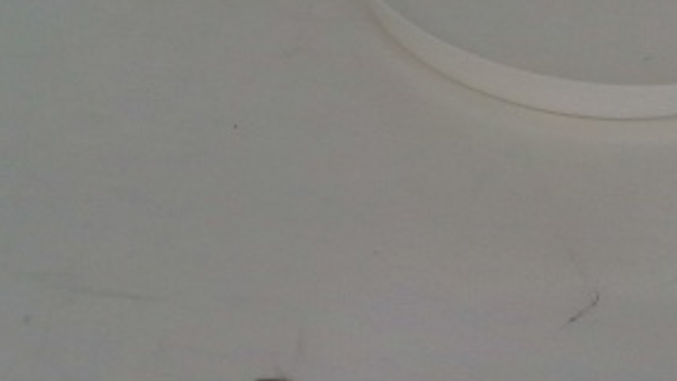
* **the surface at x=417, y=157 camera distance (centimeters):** 34
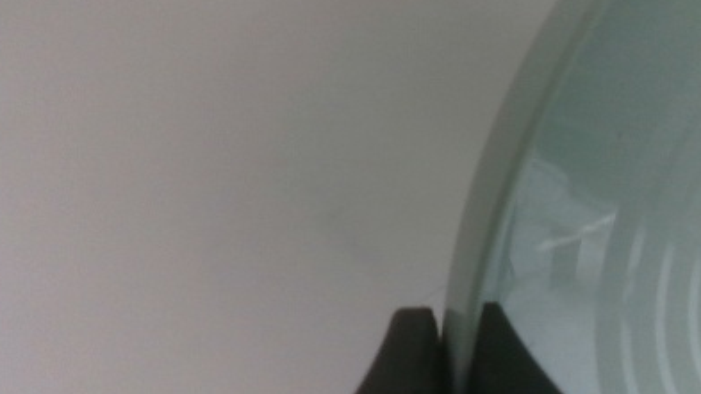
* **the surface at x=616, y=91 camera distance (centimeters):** 13
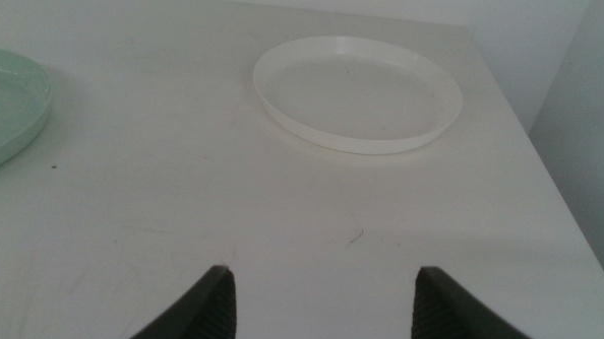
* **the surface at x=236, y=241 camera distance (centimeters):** 29
